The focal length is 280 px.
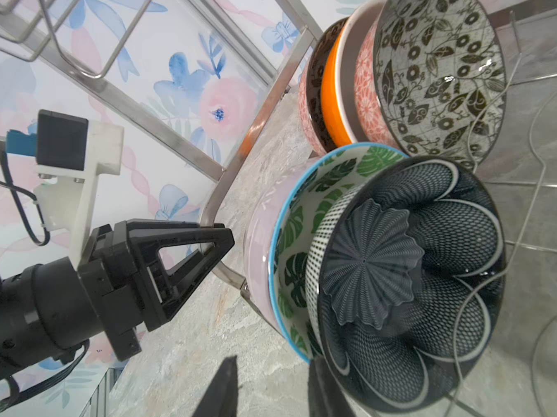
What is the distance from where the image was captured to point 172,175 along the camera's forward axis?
1.991ft

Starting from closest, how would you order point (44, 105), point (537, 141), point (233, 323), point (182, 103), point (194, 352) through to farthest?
point (537, 141) → point (233, 323) → point (194, 352) → point (44, 105) → point (182, 103)

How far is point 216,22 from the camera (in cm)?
57.2

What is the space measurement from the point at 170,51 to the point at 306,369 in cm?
58.7

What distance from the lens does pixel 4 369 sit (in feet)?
0.538

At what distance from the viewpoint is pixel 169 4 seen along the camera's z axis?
54.5 cm

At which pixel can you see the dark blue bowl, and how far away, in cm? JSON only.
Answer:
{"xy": [412, 279], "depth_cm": 18.1}

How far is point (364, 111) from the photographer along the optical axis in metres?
0.171

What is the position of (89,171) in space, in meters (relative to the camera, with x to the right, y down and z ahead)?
(-0.121, -0.022, 0.176)

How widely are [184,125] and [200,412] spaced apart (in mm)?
605

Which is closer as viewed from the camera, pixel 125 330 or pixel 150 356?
pixel 125 330

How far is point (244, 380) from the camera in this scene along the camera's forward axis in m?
0.313

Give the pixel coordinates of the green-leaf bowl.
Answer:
(297,233)

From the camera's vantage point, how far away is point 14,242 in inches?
18.97

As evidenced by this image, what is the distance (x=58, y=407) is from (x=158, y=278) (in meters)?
0.649

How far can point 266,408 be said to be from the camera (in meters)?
0.276

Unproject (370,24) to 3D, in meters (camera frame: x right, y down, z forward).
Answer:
(0.056, -0.106, 0.174)

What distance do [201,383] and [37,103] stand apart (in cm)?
50.4

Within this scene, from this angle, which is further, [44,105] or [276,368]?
[44,105]
